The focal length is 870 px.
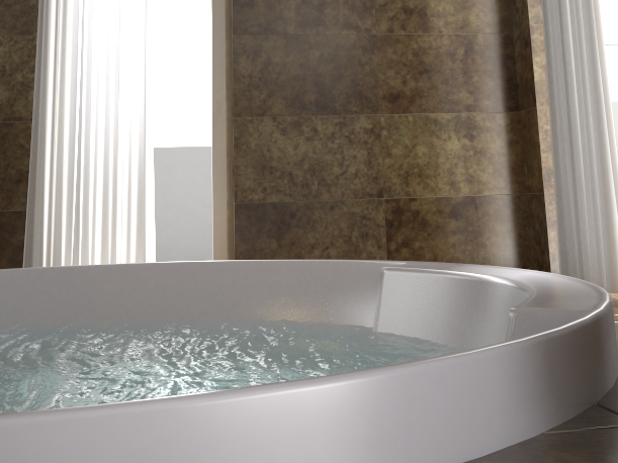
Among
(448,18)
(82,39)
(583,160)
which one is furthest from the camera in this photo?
(448,18)

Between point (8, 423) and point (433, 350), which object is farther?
point (433, 350)

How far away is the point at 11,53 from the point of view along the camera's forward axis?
359 cm

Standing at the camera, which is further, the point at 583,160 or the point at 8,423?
the point at 583,160

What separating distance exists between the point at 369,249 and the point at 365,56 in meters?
0.82

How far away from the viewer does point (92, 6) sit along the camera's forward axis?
360cm

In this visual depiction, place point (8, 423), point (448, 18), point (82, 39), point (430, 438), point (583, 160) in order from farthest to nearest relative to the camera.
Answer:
point (448, 18) → point (82, 39) → point (583, 160) → point (430, 438) → point (8, 423)

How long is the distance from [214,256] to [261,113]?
24.6 inches

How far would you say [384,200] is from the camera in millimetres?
3808

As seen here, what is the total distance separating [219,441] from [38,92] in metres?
3.13

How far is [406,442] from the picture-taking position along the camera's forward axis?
0.78m

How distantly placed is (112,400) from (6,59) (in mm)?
2610

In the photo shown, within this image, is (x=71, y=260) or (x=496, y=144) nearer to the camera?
(x=71, y=260)

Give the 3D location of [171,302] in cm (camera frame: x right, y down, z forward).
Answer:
(-34, 17, 229)

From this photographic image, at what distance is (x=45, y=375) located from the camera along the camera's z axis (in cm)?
154

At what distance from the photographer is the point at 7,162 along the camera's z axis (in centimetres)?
361

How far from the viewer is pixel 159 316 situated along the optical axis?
2276 mm

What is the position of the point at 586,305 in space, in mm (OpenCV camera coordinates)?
(352, 90, 1164)

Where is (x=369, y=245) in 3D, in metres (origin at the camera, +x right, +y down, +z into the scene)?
(0.26, 0.05, 3.80)

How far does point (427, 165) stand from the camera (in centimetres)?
383

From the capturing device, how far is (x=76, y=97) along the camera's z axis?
3.59 metres

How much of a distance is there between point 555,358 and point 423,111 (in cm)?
296

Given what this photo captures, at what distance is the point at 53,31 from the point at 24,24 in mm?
123
